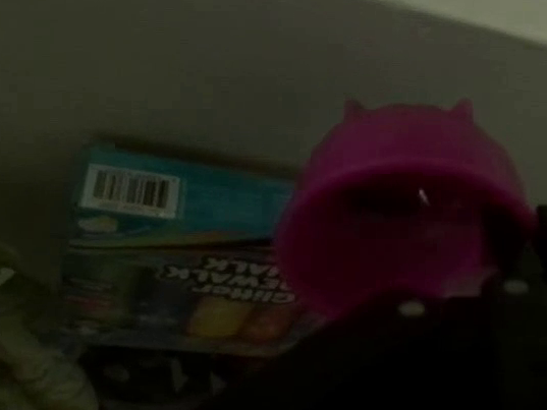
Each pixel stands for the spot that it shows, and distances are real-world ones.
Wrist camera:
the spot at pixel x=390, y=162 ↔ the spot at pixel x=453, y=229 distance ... 3.8 cm
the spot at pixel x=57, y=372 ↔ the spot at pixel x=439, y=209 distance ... 19.3 cm
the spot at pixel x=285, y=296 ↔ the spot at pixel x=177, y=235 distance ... 5.0 cm
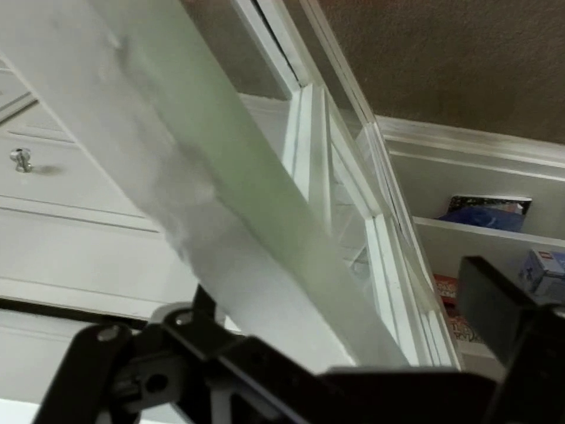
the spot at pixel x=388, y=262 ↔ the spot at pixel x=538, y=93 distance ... 94.3 cm
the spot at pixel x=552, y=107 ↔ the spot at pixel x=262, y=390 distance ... 123.1 cm
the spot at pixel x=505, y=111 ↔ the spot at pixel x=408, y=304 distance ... 95.4 cm
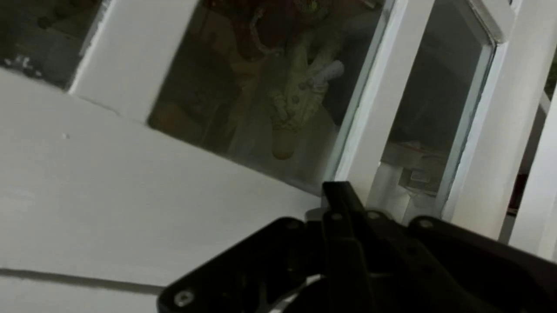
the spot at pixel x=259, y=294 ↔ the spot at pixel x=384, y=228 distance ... 5.1 cm
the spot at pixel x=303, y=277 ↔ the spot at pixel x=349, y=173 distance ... 8.0 cm
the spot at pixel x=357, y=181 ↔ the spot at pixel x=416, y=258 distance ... 9.7 cm
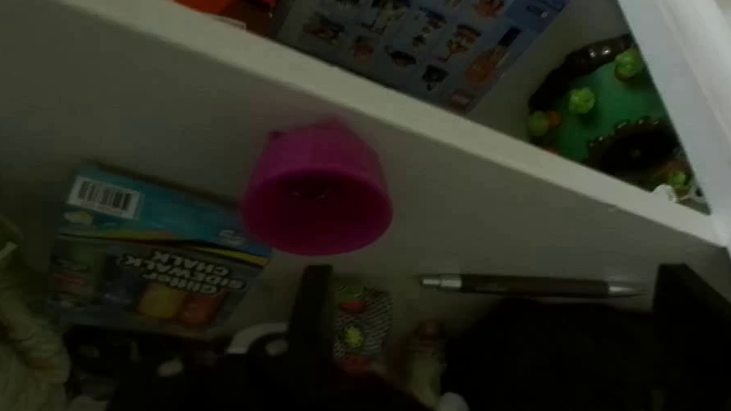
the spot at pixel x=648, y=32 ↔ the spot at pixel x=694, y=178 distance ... 12.4 cm
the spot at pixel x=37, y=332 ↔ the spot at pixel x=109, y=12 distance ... 19.7 cm
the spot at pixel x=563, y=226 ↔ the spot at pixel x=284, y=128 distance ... 15.8 cm
